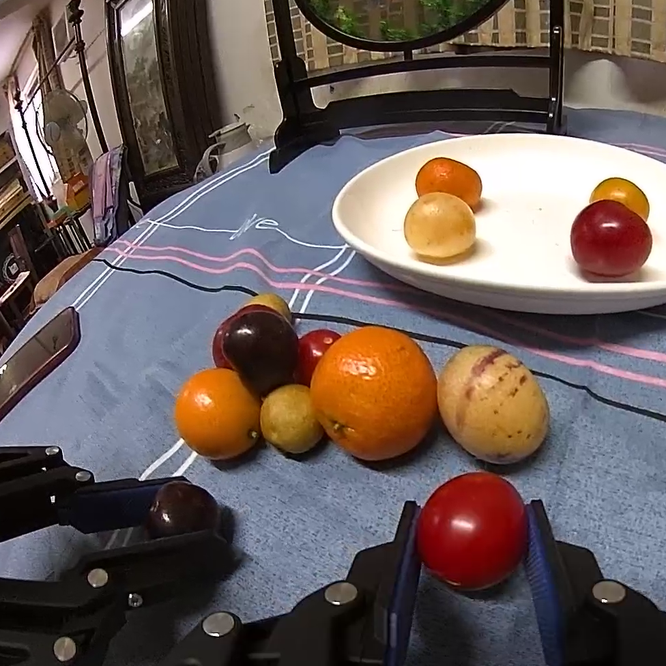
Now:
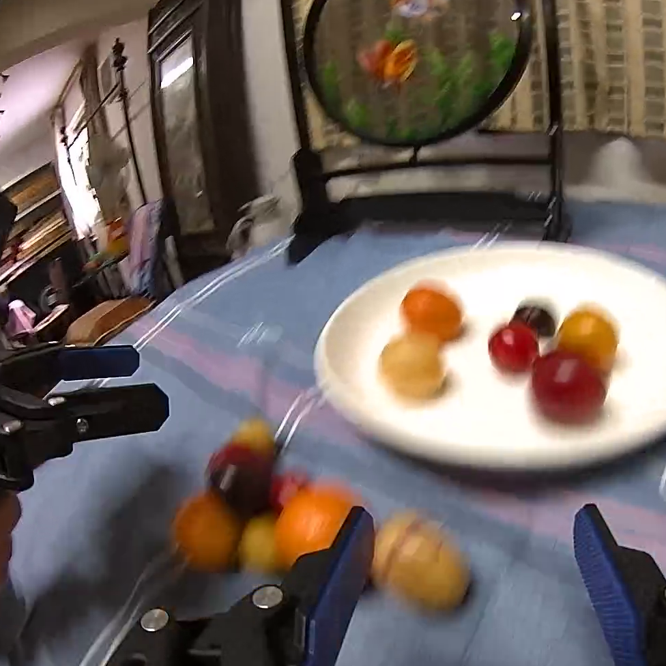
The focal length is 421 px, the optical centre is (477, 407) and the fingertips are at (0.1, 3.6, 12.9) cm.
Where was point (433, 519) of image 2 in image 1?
[505, 352]
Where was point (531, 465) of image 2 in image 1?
[586, 307]
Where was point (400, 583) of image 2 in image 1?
[483, 417]
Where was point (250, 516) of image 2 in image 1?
[268, 392]
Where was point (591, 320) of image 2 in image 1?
[623, 187]
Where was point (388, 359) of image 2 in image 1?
[415, 218]
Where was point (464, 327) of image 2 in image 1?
[482, 201]
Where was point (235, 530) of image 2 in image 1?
[252, 408]
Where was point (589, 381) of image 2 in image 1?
[634, 234]
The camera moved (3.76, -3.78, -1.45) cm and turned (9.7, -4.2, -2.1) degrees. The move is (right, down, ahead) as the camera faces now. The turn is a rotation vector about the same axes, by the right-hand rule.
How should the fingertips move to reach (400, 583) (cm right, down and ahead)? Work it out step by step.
Same point in image 1: (483, 417)
Lens distortion: large, but it has little effect on this depth
Corrected for the turn = (483, 417) rotated by (-9.7, 4.2, 2.1) degrees = (513, 490)
Parallax in x = 513 - 400 = 113 px
Pixels from centre = 513 - 477 = 36 px
Depth = (focal length × move right - pixels from centre × move ahead) / parallax = (421 × 3.76 - 36 × (-1.45)) / 113 = (1582.96 - (-52.2)) / 113 = 1635.16 / 113 = 14.5 cm
Right of the camera ≈ -2.8 cm
Down from the camera ≈ 6.5 cm
From the fingertips = (right, down, depth) - fingertips = (-2.8, 6.5, 14.5) - (0.1, 3.6, 12.9) = (-2.9, 2.9, 1.6) cm
Between the fingers? no
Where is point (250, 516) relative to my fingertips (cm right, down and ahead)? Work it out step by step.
Same point in image 1: (268, 392)
Lens distortion: too large to triangulate
Depth ≈ 16.7 cm
Right of the camera ≈ -10.3 cm
Down from the camera ≈ 5.0 cm
From the fingertips = (right, down, depth) - fingertips = (-10.3, 5.0, 16.7) - (0.1, 3.6, 12.9) = (-10.4, 1.4, 3.8) cm
Between the fingers? no
